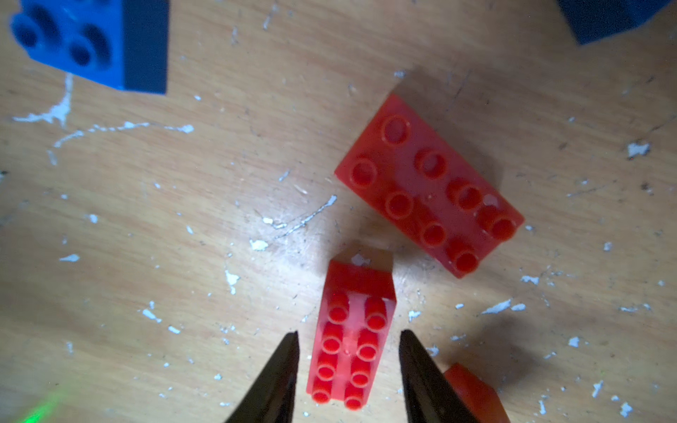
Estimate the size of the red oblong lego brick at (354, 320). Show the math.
Physical size: about 6.3 cm
Edges: (338, 400), (366, 267)
Size in the image = sqrt((366 - 338)^2 + (400 - 267)^2) = 136 px
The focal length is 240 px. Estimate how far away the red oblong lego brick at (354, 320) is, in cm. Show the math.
Distance = focal length * physical size / size in the image = 240 * 6.3 / 136 = 11.1 cm
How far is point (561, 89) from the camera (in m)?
0.086
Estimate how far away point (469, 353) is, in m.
0.129
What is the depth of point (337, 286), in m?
0.100
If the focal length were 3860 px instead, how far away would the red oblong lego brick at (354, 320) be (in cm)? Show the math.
Distance = focal length * physical size / size in the image = 3860 * 6.3 / 136 = 178.8 cm
